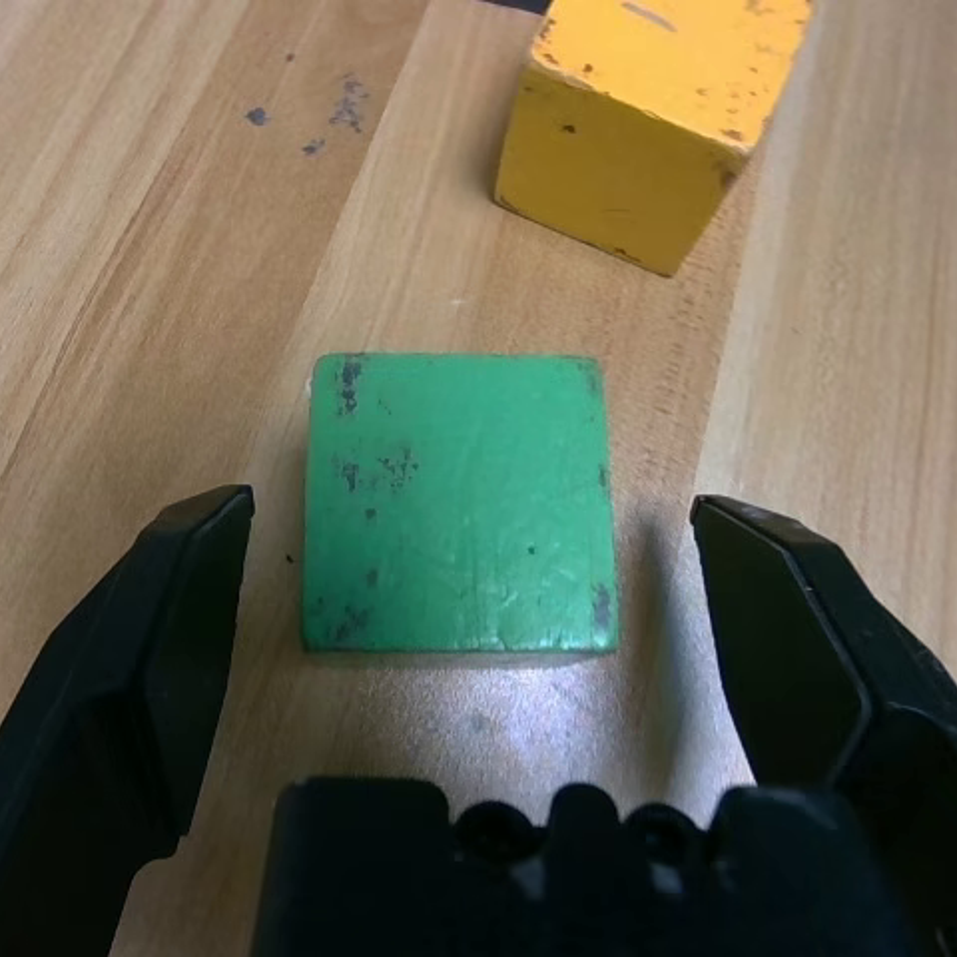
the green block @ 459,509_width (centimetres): 3.8
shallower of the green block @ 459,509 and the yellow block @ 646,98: green block
